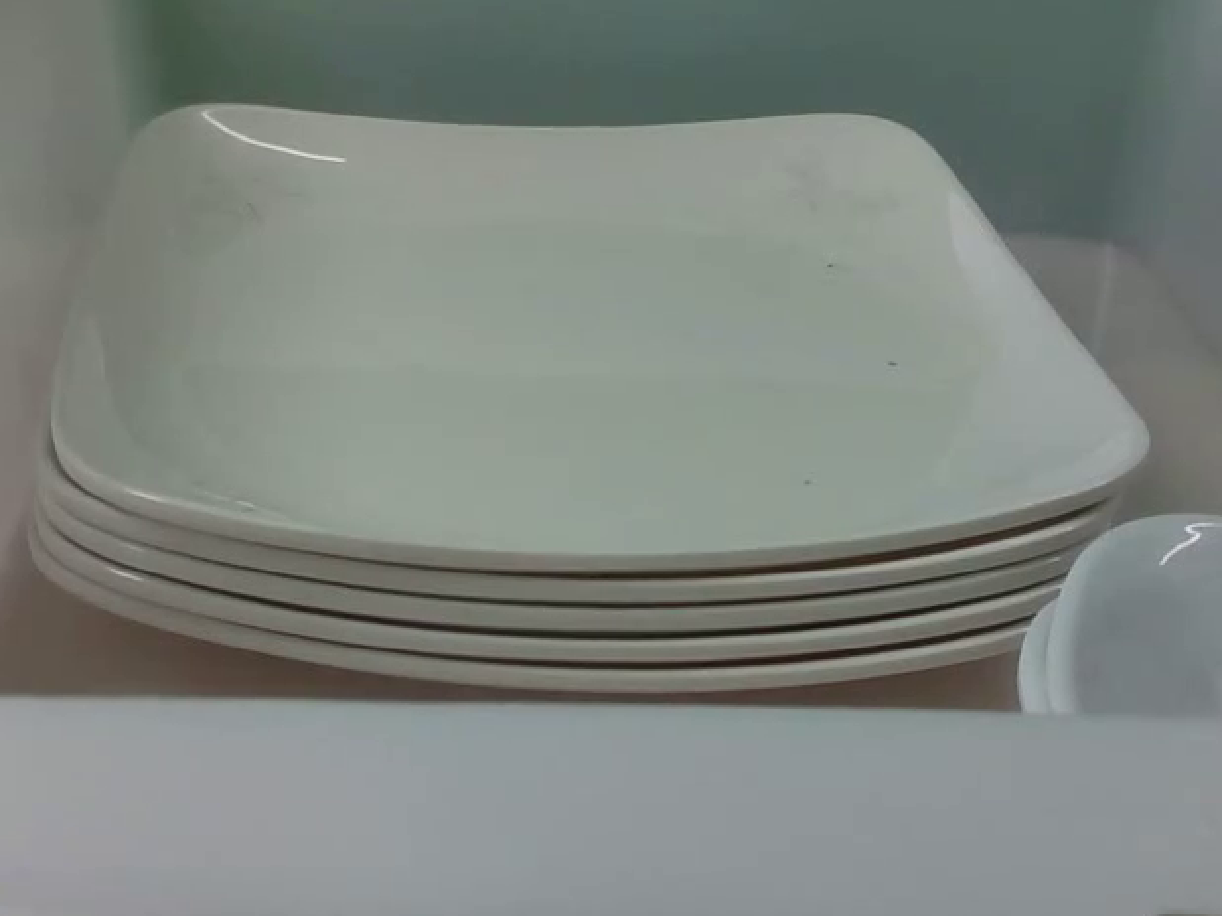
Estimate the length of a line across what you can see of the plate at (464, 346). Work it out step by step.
True size ≈ 23.5 cm
Edges: (69, 335), (1081, 349)
Size in pixels = √((1081 - 69)² + (349 - 335)²) = 1012 px
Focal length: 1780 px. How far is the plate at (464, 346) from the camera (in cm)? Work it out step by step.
Depth = focal length × true size / size in pixels = 1780 × 23.5 / 1012 = 41.3 cm
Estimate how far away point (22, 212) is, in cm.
44.6
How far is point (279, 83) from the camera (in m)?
0.595
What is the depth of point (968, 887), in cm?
14.3
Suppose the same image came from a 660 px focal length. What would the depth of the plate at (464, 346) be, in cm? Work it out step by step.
Depth = focal length × true size / size in pixels = 660 × 23.5 / 1012 = 15.3 cm
